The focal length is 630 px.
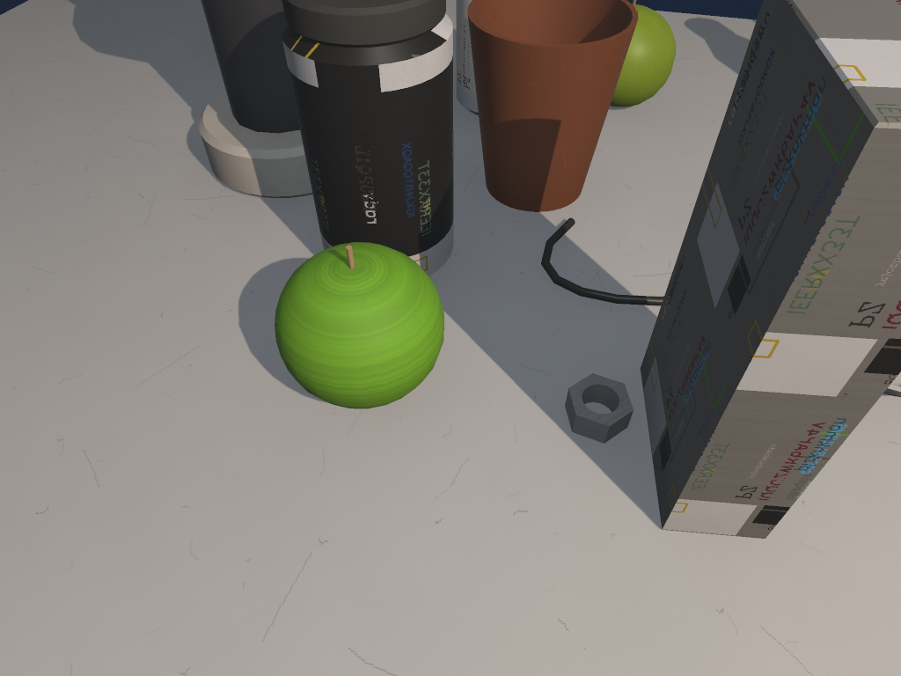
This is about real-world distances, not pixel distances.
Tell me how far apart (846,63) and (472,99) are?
13.79 inches

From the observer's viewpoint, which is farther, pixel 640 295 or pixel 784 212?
pixel 640 295

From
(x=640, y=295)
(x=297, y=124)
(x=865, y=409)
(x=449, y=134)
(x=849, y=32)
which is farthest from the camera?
(x=297, y=124)

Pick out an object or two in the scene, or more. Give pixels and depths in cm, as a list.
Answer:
- nut [601, 395]: 29.2 cm

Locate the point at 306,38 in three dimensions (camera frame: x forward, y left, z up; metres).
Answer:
(0.259, 0.059, 0.122)

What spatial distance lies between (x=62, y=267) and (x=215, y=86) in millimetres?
223

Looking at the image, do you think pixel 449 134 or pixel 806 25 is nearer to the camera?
pixel 806 25

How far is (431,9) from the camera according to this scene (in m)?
0.256

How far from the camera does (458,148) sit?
1.472 ft

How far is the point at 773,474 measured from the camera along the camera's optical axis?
21.7 cm

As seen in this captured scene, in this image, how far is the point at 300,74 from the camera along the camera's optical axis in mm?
269

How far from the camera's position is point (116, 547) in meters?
0.251

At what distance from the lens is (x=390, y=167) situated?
0.290 m

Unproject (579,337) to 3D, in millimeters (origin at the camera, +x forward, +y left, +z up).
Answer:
(325, -66, 0)

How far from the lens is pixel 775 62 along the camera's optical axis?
174 millimetres

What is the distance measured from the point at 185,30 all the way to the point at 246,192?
0.292 meters

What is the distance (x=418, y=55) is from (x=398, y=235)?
0.088 metres

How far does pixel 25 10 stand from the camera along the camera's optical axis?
626mm
